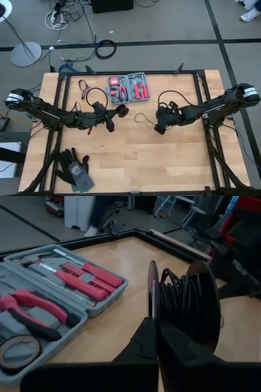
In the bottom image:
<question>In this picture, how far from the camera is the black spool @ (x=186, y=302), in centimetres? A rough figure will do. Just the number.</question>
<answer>13</answer>
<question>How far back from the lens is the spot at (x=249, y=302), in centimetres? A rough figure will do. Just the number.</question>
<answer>47</answer>
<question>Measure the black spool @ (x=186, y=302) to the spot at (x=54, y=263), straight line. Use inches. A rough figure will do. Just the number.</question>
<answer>12</answer>
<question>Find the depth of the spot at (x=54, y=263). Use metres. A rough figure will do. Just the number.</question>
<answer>0.36</answer>
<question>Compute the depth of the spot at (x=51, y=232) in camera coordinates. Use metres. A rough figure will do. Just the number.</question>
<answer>2.39</answer>
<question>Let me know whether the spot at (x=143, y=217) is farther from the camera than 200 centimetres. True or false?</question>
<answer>true</answer>
